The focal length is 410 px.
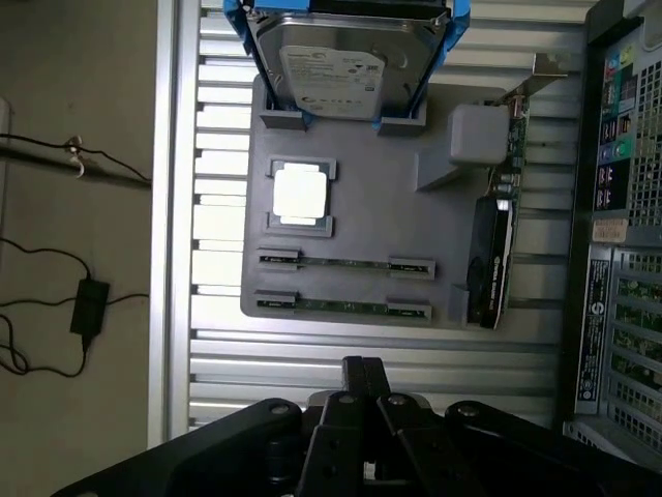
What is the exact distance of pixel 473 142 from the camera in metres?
0.206

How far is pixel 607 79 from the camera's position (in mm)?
317

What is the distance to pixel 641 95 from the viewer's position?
11.13 inches

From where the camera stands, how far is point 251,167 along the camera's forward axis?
0.346 metres

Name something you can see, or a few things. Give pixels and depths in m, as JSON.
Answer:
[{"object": "silver hard drive", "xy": [345, 61], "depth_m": 0.234}, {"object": "CPU chip", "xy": [302, 193], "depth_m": 0.332}, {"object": "case wall", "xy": [622, 238], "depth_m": 0.294}, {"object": "grey holder tray", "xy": [363, 223], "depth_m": 0.345}, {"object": "upright expansion card", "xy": [494, 254], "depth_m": 0.272}]

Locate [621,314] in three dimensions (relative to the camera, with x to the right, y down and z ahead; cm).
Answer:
(22.8, 4.8, 31.5)

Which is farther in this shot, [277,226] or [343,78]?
[277,226]

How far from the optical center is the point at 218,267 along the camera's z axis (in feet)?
1.176

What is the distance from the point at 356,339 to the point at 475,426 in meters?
0.263

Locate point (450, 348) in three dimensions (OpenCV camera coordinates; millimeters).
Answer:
(106, 84, 358)

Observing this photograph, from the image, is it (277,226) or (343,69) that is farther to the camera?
(277,226)

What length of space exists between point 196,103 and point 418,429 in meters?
0.342

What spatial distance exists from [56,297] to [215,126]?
1178mm

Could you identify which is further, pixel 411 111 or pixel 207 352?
pixel 207 352

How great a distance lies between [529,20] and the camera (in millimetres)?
343

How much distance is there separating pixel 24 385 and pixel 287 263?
1375mm

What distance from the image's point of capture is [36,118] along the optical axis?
1.234 metres

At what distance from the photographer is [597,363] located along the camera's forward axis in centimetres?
33.6
